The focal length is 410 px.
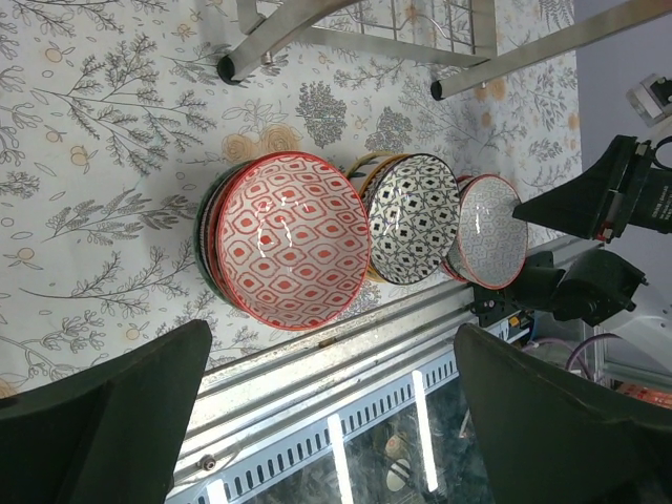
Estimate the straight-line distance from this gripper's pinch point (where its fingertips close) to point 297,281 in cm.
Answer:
17.1

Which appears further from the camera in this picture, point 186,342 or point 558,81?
point 558,81

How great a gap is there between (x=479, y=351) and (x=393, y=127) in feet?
1.239

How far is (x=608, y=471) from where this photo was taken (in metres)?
0.065

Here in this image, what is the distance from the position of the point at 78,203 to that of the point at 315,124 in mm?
217

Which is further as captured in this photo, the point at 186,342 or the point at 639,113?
the point at 639,113

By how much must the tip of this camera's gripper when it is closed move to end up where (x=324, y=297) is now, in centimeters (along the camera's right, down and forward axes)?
(-0.6, 1.1, 15.7)

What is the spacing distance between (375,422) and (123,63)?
0.421 metres

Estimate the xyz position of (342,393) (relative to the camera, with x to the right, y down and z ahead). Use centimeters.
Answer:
(0.5, 14.4, 43.3)

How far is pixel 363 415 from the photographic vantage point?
451 mm

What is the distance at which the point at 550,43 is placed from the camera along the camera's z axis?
1.218 ft

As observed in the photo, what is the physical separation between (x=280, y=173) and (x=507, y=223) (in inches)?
11.14

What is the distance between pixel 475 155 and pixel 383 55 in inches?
7.57

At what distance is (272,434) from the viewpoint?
38.7 centimetres

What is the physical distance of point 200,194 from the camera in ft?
1.100

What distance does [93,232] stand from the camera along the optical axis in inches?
11.51

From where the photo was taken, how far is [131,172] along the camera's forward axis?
1.001 ft

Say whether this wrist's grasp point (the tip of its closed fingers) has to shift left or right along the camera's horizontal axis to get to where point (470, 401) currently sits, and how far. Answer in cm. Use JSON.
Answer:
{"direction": "right", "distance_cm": 4.6}

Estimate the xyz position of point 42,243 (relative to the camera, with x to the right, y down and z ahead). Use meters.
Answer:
(-0.202, -0.010, 0.275)

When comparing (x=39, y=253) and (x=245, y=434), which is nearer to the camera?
(x=39, y=253)

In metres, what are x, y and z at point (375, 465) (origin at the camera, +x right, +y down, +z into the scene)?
(0.043, 0.239, 0.465)

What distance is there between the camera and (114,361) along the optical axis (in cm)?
9.2

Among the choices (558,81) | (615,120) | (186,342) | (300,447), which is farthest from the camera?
(615,120)

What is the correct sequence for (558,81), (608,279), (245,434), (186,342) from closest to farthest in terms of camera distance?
(186,342), (245,434), (608,279), (558,81)

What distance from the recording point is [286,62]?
37.5 centimetres

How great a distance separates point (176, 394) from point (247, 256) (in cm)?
18.6

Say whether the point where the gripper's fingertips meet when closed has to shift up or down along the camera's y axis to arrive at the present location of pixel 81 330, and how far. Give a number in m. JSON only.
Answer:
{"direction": "down", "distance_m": 0.034}
